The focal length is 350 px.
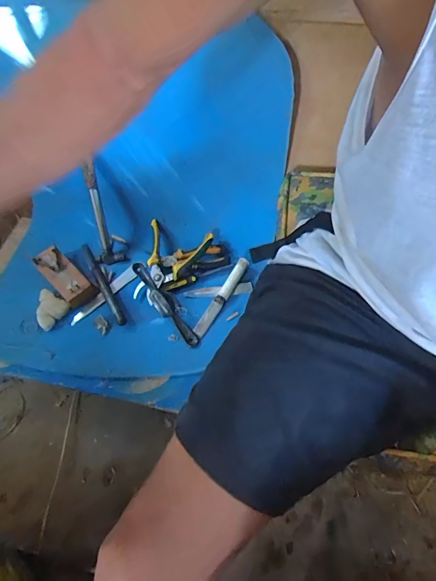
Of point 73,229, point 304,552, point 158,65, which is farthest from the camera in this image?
point 73,229

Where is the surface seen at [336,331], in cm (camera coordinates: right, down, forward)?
(11.6, 4.0, 34.2)

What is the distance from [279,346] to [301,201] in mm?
299

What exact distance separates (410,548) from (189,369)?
497 millimetres

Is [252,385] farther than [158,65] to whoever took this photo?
Yes

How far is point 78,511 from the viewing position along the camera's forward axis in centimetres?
66.5

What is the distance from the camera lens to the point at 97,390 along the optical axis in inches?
23.99

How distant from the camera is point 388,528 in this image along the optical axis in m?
0.63

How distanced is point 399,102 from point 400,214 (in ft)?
0.22

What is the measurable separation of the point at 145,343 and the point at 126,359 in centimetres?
4.4

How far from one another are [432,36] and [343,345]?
9.96 inches

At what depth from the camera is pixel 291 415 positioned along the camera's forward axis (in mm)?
325

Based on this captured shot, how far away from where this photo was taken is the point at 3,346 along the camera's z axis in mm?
632

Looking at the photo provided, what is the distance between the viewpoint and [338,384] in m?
0.33

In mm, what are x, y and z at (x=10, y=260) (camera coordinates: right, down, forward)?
(-425, -62, 715)

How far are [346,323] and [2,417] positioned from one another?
0.75m

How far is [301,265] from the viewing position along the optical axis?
39.9 centimetres

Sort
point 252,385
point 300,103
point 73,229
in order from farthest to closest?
1. point 73,229
2. point 300,103
3. point 252,385

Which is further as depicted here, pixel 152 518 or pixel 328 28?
pixel 328 28

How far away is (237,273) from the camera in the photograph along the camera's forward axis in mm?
701

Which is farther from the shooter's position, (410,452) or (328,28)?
(328,28)

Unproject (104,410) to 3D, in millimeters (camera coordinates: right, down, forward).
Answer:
(-250, 264, 768)

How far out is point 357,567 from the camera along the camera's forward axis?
598 mm
